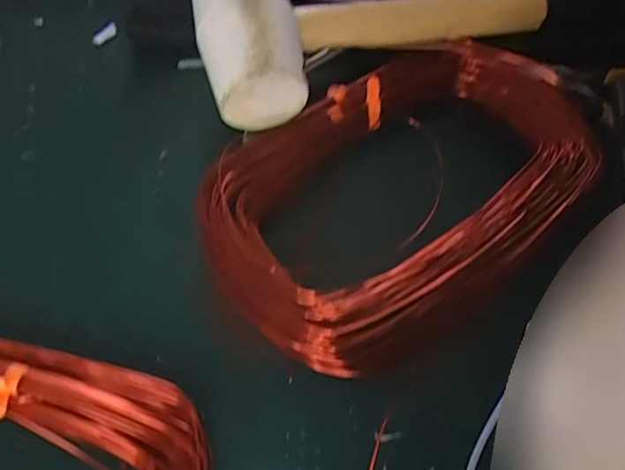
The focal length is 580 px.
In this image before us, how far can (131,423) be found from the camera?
20.6 cm

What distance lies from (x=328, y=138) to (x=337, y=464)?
5.57 inches

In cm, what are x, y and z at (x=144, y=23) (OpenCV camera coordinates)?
(-9.0, -11.4, 31.4)

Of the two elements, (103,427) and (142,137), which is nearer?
(103,427)

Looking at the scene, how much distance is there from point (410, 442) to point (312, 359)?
4.8 cm

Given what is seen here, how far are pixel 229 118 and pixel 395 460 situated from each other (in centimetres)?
16.0

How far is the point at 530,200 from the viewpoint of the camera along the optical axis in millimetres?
252

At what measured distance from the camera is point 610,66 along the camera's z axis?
30.0cm

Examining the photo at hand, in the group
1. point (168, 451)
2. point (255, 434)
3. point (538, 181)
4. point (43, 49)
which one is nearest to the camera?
point (168, 451)

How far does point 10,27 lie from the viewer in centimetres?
32.3

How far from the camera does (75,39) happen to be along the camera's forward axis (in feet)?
1.051

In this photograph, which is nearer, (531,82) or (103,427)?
(103,427)

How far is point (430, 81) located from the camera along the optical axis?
0.275m

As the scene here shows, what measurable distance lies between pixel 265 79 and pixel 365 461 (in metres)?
0.156

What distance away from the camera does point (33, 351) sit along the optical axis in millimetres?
226

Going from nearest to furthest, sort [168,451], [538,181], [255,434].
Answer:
[168,451], [255,434], [538,181]

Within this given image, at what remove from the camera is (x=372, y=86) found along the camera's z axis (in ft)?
0.880

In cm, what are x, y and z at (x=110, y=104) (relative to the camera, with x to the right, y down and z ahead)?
(-10.3, -6.7, 29.9)

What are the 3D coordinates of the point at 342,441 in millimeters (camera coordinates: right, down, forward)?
(12, 78, 222)

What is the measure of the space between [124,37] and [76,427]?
206mm

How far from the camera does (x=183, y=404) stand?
8.46 inches

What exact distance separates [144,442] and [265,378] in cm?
5.0

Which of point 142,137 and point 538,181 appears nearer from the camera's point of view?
point 538,181
